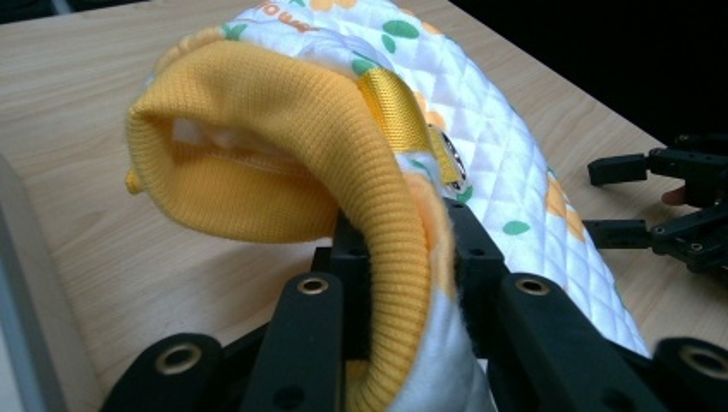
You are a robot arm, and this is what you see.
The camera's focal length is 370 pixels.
1. The spot at (421, 261) — depth?
(A) 4.5 inches
(B) 2.0 inches
(C) 3.0 inches
(D) 6.8 inches
C
2. What is the depth value of the spot at (42, 342)?
(A) 18.9 inches
(B) 4.6 inches
(C) 38.3 inches
(D) 9.4 inches
B
3. What's the distance from my viewpoint to the spot at (83, 369)?
(A) 3.9 inches
(B) 10.9 inches
(C) 6.5 inches
C
4. Which lies at a shorter distance from the camera: the spot at (244, 81) or the spot at (43, 282)?
(A) the spot at (244, 81)
(B) the spot at (43, 282)
A
5. Depth of the spot at (43, 258) from the viewer?
(A) 7.7 inches
(B) 2.6 inches
(C) 4.5 inches
(D) 1.5 inches
A
6. Tell me the distance from the camera to the spot at (196, 284).
(A) 4.4 inches
(B) 2.2 inches
(C) 8.6 inches
C
7. How far is it from the spot at (244, 81) over to the spot at (196, 284)?
(A) 12.6 inches
(B) 6.7 inches
B
